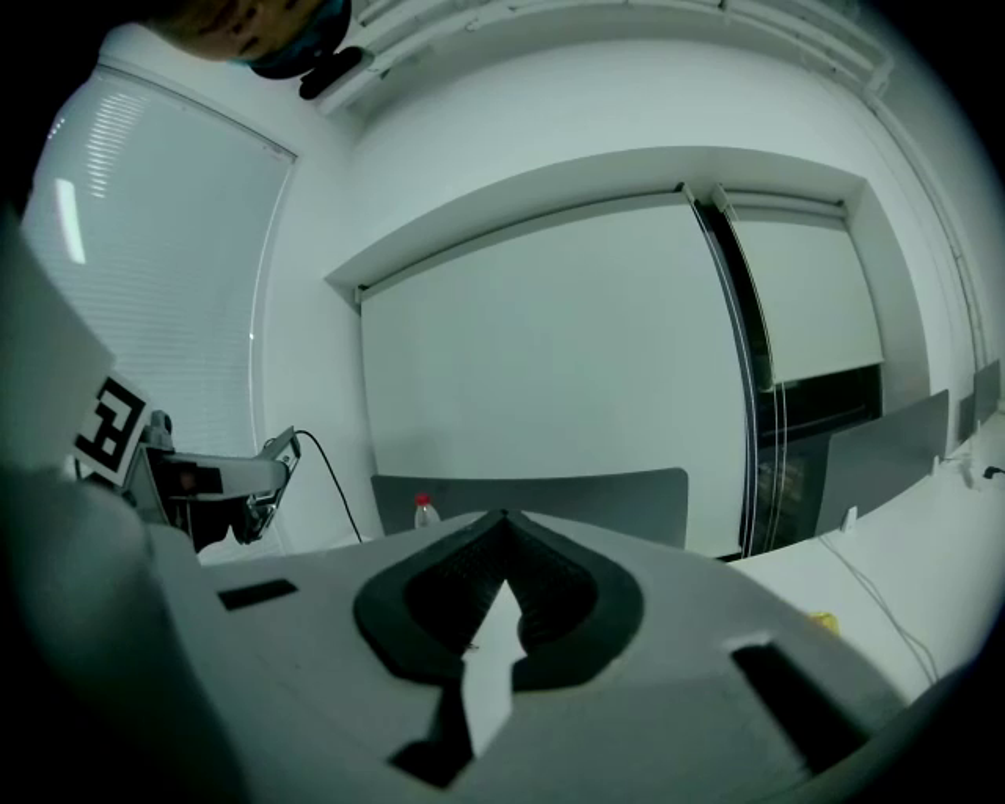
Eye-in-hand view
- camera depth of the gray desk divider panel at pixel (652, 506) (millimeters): 381
